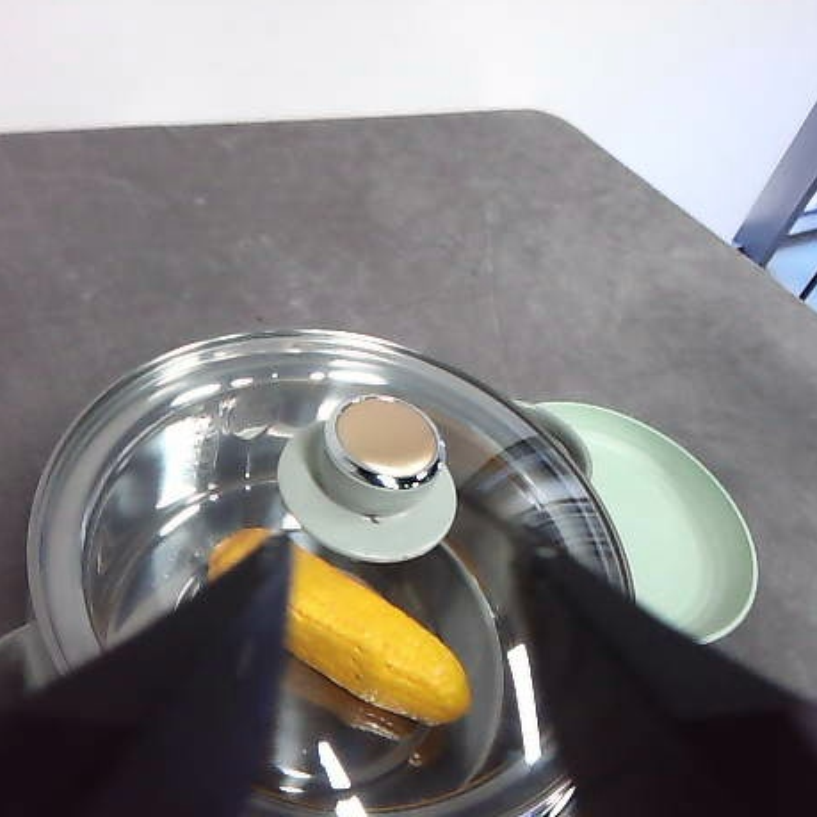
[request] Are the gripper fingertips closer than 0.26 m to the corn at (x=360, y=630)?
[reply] yes
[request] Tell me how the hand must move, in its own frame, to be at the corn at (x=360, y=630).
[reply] left by 0.018 m / down by 0.128 m / forward by 0.150 m
